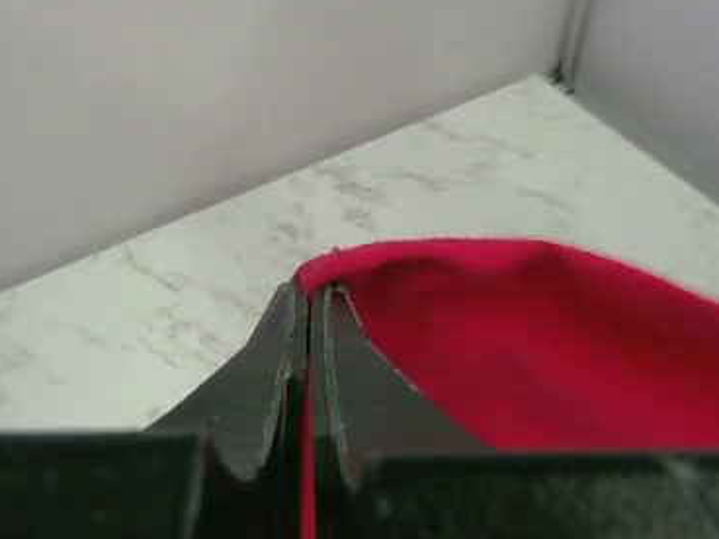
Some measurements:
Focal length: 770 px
point 217,71 range from camera (millimeters) = 789
point 596,20 range from camera (millimeters) = 1030
point 559,59 range from camera (millimeters) = 1096
point 81,223 range from camera (millimeters) = 820
point 139,139 range from camera (millimeters) = 792
